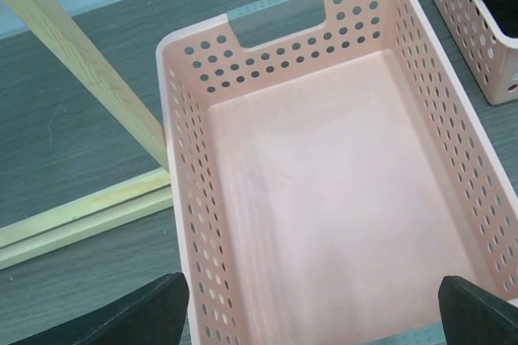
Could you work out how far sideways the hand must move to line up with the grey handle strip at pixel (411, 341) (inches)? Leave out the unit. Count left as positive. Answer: -2.1
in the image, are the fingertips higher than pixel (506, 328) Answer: yes
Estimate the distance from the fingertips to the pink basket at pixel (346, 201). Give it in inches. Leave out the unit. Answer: 8.9
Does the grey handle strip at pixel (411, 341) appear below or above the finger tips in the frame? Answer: below
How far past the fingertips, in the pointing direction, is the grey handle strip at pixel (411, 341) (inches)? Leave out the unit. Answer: 1.0
